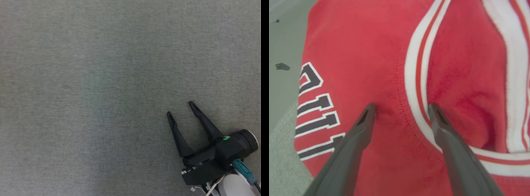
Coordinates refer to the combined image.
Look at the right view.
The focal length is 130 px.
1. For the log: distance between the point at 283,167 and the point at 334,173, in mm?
Around 119 mm.
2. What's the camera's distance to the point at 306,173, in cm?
I'd estimate 12.4 cm.
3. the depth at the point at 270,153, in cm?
I'd say 13.2 cm.
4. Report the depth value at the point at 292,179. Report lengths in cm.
It's 12.3 cm away.
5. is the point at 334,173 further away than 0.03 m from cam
yes
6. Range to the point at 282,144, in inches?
Roughly 5.2 in.
